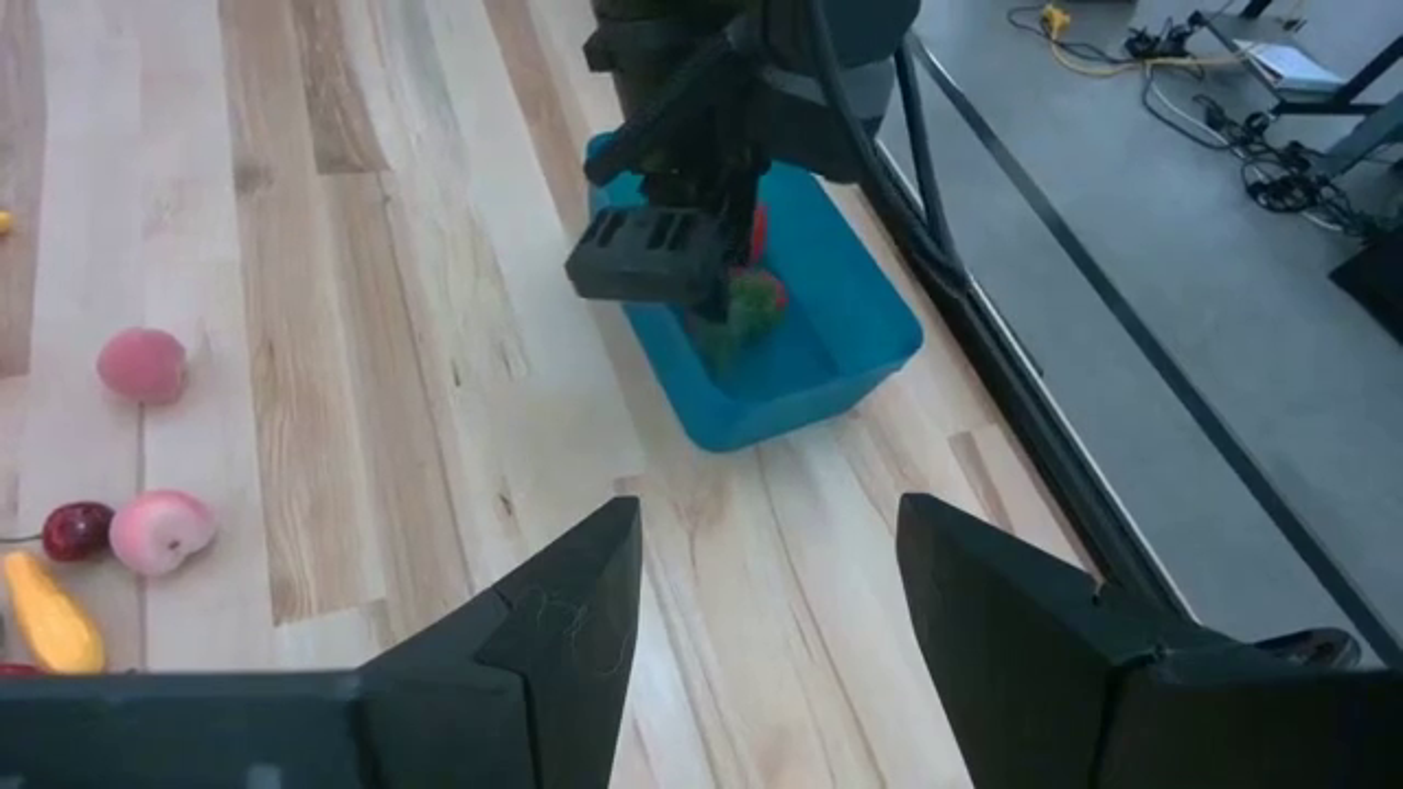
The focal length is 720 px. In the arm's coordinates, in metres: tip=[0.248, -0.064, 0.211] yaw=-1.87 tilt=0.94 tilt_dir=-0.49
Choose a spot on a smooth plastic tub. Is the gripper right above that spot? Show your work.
Smooth plastic tub: pixel (845, 340)
Spot straight below the gripper: (599, 722)
Offset right in the picture ≈ 0.125 m
Offset up in the picture ≈ 0.208 m
Picture right, in the arm's axes = (cos(yaw), sin(yaw)) = (cos(-1.87), sin(-1.87)) = (-0.295, -0.956)
Picture up, in the arm's axes = (-sin(yaw), cos(yaw)) = (0.956, -0.295)
Move = offset right × picture right + offset up × picture up = 0.125 × (-0.295, -0.956) + 0.208 × (0.956, -0.295) = (0.162, -0.181) m
Target = tip + move = (0.248, -0.064) + (0.162, -0.181) = (0.410, -0.245) m
Length of the move = √(0.162² + (-0.181)²) = 0.243 m
Lined up (within 0.02 m)? 0.243 ≥ 0.02, so no
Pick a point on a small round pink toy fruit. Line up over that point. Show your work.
Small round pink toy fruit: pixel (163, 524)
Spot straight below the gripper: (599, 722)
Offset right in the picture ≈ -0.178 m
Offset up in the picture ≈ 0.062 m
Picture right, in the arm's axes = (cos(yaw), sin(yaw)) = (cos(-1.87), sin(-1.87)) = (-0.295, -0.956)
Picture up, in the arm's axes = (-sin(yaw), cos(yaw)) = (0.956, -0.295)
Move = offset right × picture right + offset up × picture up = -0.178 × (-0.295, -0.956) + 0.062 × (0.956, -0.295) = (0.112, 0.152) m
Target = tip + move = (0.248, -0.064) + (0.112, 0.152) = (0.360, 0.088) m
Length of the move = √(0.112² + 0.152²) = 0.189 m
Lined up before the move (within 0.02 m)? 0.189 ≥ 0.02, so no
